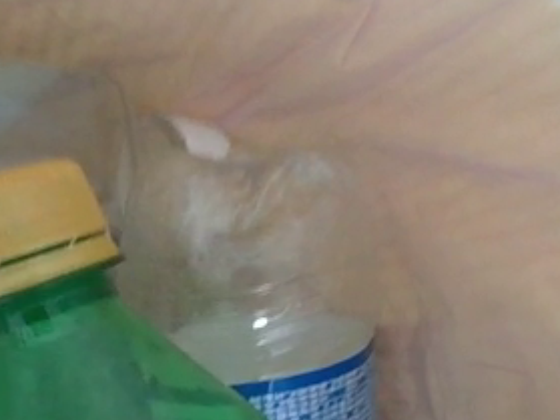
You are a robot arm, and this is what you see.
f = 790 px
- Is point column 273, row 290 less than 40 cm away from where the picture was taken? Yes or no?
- yes
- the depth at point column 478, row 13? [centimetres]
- 13.8 cm
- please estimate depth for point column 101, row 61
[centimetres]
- 19.6 cm
